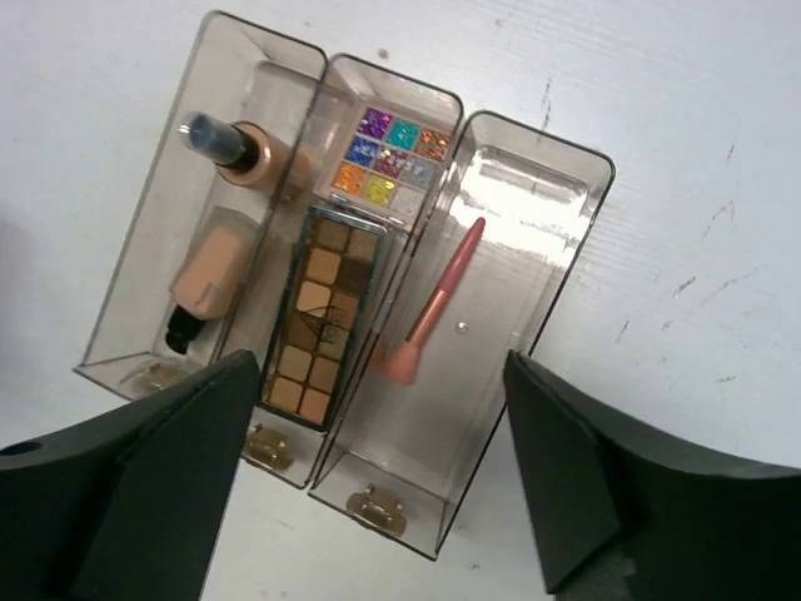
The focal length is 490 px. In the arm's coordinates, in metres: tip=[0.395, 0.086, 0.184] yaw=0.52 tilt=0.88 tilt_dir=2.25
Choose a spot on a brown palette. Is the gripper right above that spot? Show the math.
Brown palette: at (319, 319)
Spot straight below the gripper: (441, 326)
Offset right in the picture ~ -0.070 m
Offset up in the picture ~ 0.006 m
Picture right, in the arm's axes = (cos(yaw), sin(yaw)) = (cos(0.52), sin(0.52)) = (0.868, 0.497)
Picture up, in the arm's axes = (-sin(yaw), cos(yaw)) = (-0.497, 0.868)
Move = offset right * picture right + offset up * picture up = -0.070 * (0.868, 0.497) + 0.006 * (-0.497, 0.868) = (-0.064, -0.030) m
Goal = tip + move = (0.395, 0.086) + (-0.064, -0.030) = (0.331, 0.056) m
Distance to move = sqrt((-0.064)**2 + (-0.030)**2) = 0.071 m
Lined up (within 0.02 m)? 0.071 >= 0.02, so no
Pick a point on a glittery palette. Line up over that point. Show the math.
Glittery palette: at (389, 155)
Spot straight below the gripper: (441, 326)
Offset right in the picture ~ -0.031 m
Offset up in the picture ~ 0.105 m
Picture right, in the arm's axes = (cos(yaw), sin(yaw)) = (cos(0.52), sin(0.52)) = (0.868, 0.497)
Picture up, in the arm's axes = (-sin(yaw), cos(yaw)) = (-0.497, 0.868)
Move = offset right * picture right + offset up * picture up = -0.031 * (0.868, 0.497) + 0.105 * (-0.497, 0.868) = (-0.079, 0.076) m
Goal = tip + move = (0.395, 0.086) + (-0.079, 0.076) = (0.316, 0.162) m
Distance to move = sqrt((-0.079)**2 + 0.076**2) = 0.110 m
Lined up before the move (within 0.02 m)? 0.110 >= 0.02, so no
